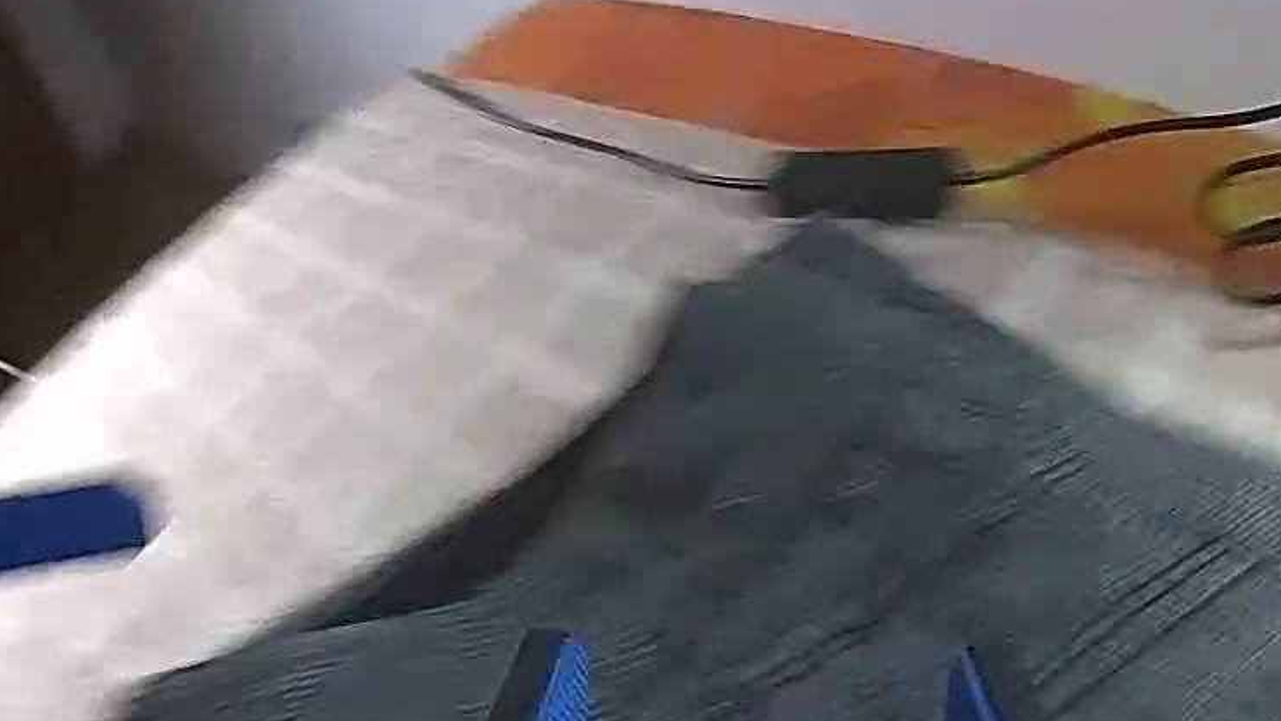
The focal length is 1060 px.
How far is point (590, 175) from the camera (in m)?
0.425
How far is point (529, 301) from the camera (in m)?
0.378
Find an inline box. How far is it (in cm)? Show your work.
Position in the image: (863, 178)
Opposite edges: (768, 189), (958, 185)
Size in the image = √((958 − 768)² + (189 − 185)²) = 190 px
Actual size ≈ 6.9 cm
Distance from the camera = focal length × actual size ÷ size in the image = 1060 × 6.9 ÷ 190 = 38.5 cm
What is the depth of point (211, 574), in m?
0.323
